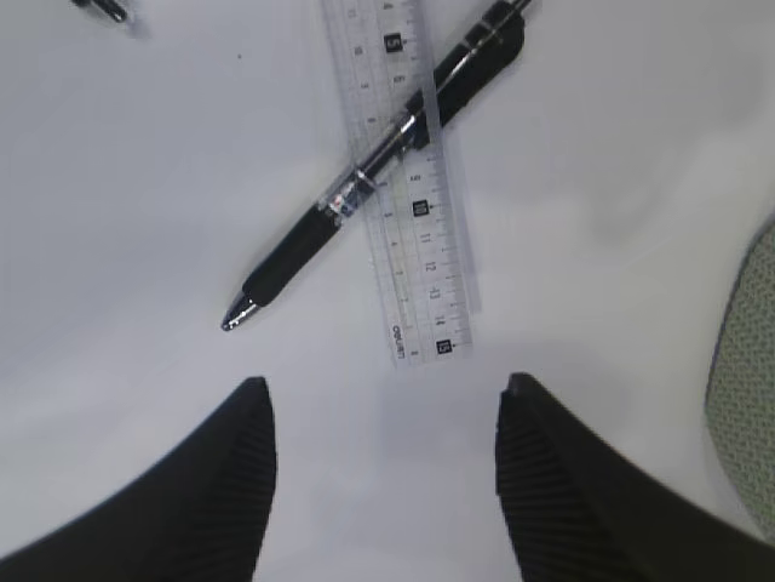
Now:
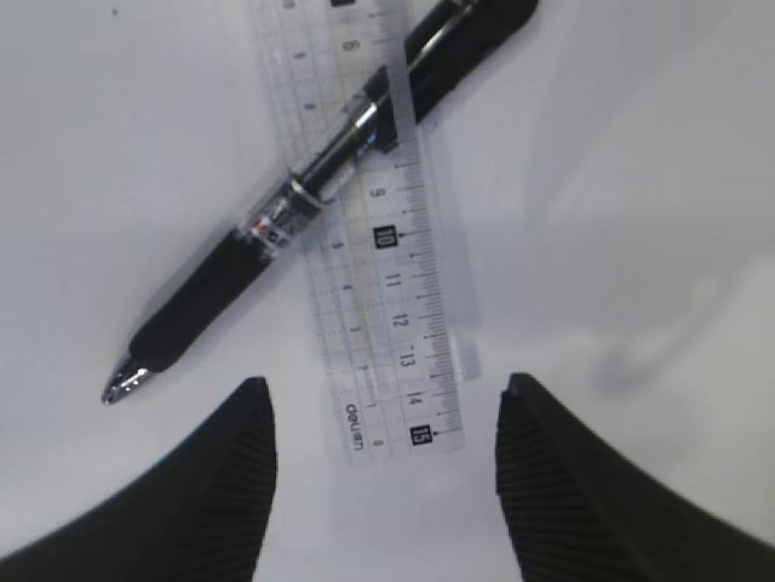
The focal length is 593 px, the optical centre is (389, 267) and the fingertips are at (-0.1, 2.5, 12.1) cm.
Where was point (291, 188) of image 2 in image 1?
[356, 176]
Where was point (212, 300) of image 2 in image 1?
[302, 252]
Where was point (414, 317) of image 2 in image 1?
[440, 264]
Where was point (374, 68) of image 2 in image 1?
[413, 92]
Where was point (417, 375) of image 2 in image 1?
[441, 304]
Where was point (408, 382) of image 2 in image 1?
[435, 309]
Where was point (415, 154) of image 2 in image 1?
[441, 151]
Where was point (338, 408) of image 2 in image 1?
[387, 328]
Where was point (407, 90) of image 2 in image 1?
[435, 106]
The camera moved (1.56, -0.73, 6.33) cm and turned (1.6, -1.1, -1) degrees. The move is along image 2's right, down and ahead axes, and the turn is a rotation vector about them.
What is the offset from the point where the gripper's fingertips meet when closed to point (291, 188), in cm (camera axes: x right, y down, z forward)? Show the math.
Same point in image 1: (356, 176)
Lens distortion: small
With the camera's turn undone = (356, 176) rotated by (-1.6, 1.1, 1) degrees = (369, 192)
Parallax in x = 369 - 291 = 78 px
Pixels from centre = 369 - 389 = -20 px
Depth = (focal length × move right - pixels from centre × move ahead) / parallax = (593 × 1.56 - (-20) × 6.33) / 78 = (925.08 - (-126.6)) / 78 = 1051.68 / 78 = 13.5 cm
Right of the camera = (x - centre x) × depth / focal length = (291 - 389) × 13.5 / 593 = -2.2 cm
Down from the camera = (y - centre y) × depth / focal length = (188 - 267) × 13.5 / 593 = -1.8 cm
Offset = (right, down, depth) - fingertips = (-2.2, -1.8, 13.5) - (-0.1, 2.5, 12.1) = (-2.1, -4.3, 1.4) cm
If I closed now, would that point be between the fingertips? no
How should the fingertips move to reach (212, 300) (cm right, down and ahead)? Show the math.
Same point in image 1: (302, 252)
Lens distortion: small
With the camera's turn undone = (302, 252) rotated by (-1.6, 1.1, 1) degrees = (314, 267)
Parallax in x = 314 - 212 = 102 px
Pixels from centre = 314 - 389 = -75 px
Depth = (focal length × move right - pixels from centre × move ahead) / parallax = (593 × 1.56 - (-75) × 6.33) / 102 = (925.08 - (-474.75)) / 102 = 1399.83 / 102 = 13.7 cm
Right of the camera = (x - centre x) × depth / focal length = (212 - 389) × 13.7 / 593 = -4.1 cm
Down from the camera = (y - centre y) × depth / focal length = (300 - 267) × 13.7 / 593 = 0.8 cm
Offset = (right, down, depth) - fingertips = (-4.1, 0.8, 13.7) - (-0.1, 2.5, 12.1) = (-4.0, -1.7, 1.6) cm
If I closed now, would that point be between the fingertips? no
